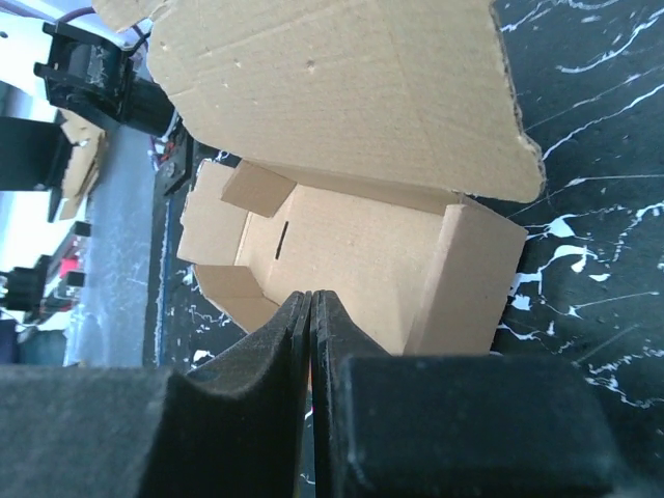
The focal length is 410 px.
Query: Depth estimate for pixel (107, 431), please. In centimeters, please. Use a full sentence.
Result: Pixel (107, 431) lies at roughly 3.5cm from the camera.
Query: What's the distance to pixel (247, 308) from the camera position (centimeters)? Use a full sentence.
Result: Relative to the camera, pixel (247, 308) sits at a depth of 27.9cm.
Query: camera to pixel (22, 225) distance pls
In centimeters, please. Use a full sentence.
Result: Looking through the camera, pixel (22, 225) is about 161.1cm away.
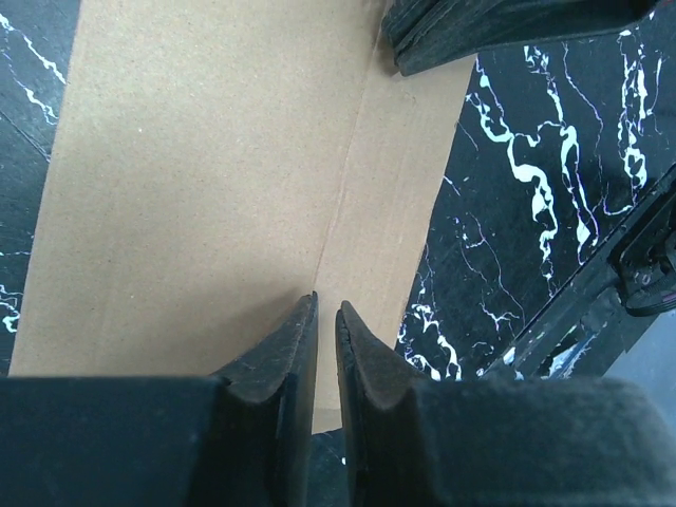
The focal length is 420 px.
Query: Depth estimate for pixel (357, 330), please. In centimeters, please. Use a full sentence.
Result: Pixel (357, 330) lies at roughly 11.0cm from the camera.
Query: What's the distance to pixel (550, 170) from the camera position (centimeters)? Use a full sentence.
Result: Relative to the camera, pixel (550, 170) sits at a depth of 28.6cm.
Query: camera to pixel (369, 370) distance pls
In centimeters, please. Use a full sentence.
Result: Looking through the camera, pixel (369, 370) is about 8.2cm away.
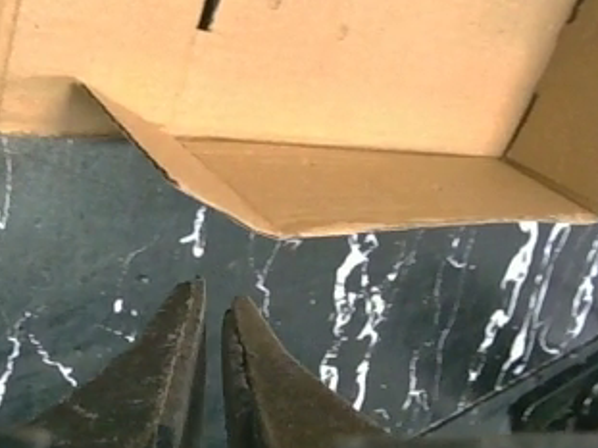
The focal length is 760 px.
Query: Depth estimate for pixel (404, 83), please. In centimeters, please. Use a full sentence.
Result: Pixel (404, 83) lies at roughly 25.3cm from the camera.
Query: What's the distance to pixel (483, 345) from the camera position (centimeters)? Use a full sentence.
Result: Relative to the camera, pixel (483, 345) sits at a depth of 39.9cm.
Query: camera to pixel (43, 27) distance pls
In centimeters, please. Use a full sentence.
Result: Looking through the camera, pixel (43, 27) is about 15.8cm away.
